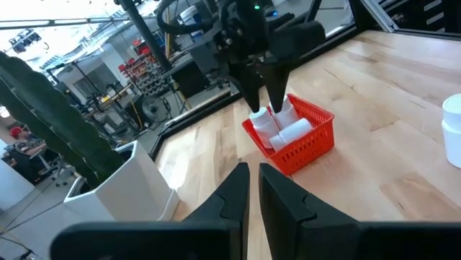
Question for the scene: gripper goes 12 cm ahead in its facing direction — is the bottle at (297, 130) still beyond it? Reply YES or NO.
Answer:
YES.
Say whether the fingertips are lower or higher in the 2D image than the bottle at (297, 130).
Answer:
Lower.
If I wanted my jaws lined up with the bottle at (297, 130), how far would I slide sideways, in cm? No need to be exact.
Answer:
Right 10 cm.
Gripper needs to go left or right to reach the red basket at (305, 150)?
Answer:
Right.
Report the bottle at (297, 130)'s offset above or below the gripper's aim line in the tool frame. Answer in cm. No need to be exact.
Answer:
Down 7 cm.
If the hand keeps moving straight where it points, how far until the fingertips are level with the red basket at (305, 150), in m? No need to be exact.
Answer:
About 0.22 m.
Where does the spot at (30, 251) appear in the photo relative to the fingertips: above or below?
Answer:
Below.
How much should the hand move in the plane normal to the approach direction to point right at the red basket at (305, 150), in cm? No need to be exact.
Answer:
Right 10 cm and down 9 cm.
